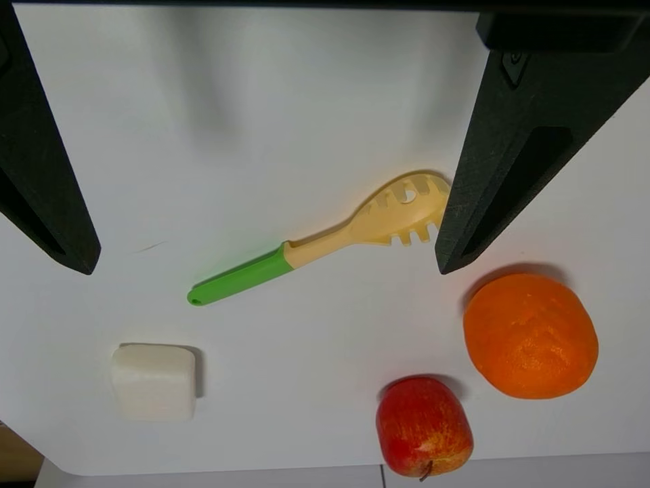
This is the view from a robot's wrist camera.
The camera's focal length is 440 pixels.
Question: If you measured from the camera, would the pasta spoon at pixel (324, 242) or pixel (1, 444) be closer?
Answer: pasta spoon at pixel (324, 242)

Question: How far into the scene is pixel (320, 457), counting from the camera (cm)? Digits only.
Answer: 54.0

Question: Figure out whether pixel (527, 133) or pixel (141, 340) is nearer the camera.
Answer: pixel (527, 133)

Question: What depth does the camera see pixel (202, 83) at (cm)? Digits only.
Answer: 19.7

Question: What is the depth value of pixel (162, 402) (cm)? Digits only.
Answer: 34.3

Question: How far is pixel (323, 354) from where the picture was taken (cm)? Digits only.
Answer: 36.8

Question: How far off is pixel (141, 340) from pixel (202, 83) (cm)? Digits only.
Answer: 21.8

